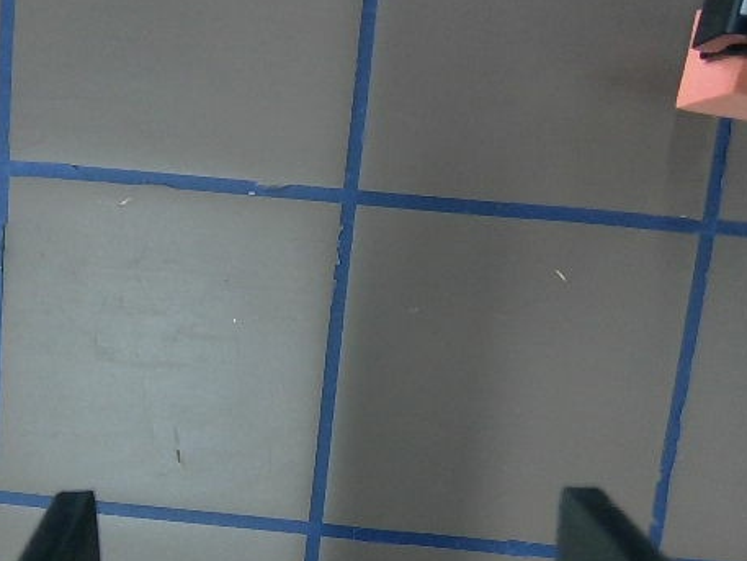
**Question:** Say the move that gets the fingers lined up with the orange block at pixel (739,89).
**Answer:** Right: 9.1 inches, then up: 4.2 inches.

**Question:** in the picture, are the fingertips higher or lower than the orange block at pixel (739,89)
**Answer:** Lower.

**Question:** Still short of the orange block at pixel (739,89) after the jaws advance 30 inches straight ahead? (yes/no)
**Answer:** No.

